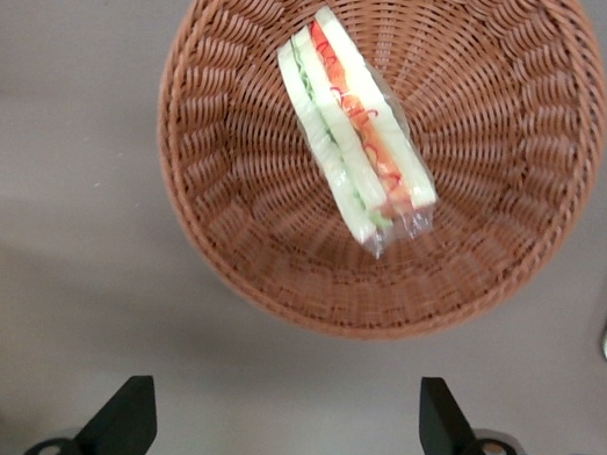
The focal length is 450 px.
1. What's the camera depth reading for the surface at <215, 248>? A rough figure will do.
approximately 34 cm
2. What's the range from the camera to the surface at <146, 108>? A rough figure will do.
approximately 36 cm
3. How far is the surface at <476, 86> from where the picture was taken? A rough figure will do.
approximately 32 cm
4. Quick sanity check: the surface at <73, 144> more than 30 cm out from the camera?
yes
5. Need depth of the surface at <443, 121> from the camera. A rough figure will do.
approximately 33 cm
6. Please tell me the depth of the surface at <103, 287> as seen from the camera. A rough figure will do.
approximately 43 cm
